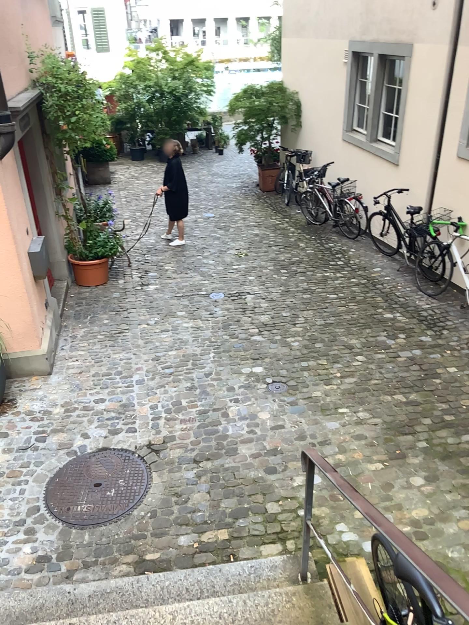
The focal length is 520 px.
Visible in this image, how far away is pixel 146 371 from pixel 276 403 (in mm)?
1292

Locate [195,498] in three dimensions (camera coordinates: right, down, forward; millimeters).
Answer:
(-254, 1284, 3465)

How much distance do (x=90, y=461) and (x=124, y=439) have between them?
0.31 meters

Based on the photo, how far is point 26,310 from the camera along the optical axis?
4.58 meters

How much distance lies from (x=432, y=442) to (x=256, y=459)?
4.29 feet

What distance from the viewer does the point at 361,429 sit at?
4.02 metres

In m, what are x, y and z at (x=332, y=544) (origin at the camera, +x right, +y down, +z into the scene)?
(0.49, 1.19, 2.59)

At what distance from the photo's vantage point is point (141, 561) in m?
3.01

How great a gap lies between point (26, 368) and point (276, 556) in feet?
9.50

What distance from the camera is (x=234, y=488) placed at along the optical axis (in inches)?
139

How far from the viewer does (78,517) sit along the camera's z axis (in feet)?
11.0

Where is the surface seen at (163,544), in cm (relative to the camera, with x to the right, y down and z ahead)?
(-42, 144, 313)

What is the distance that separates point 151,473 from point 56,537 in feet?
2.43

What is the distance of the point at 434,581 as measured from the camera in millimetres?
1231

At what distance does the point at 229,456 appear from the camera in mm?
3812

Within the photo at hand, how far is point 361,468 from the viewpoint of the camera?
11.9ft

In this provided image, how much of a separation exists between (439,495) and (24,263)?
3.70 metres

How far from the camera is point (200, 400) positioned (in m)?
4.44
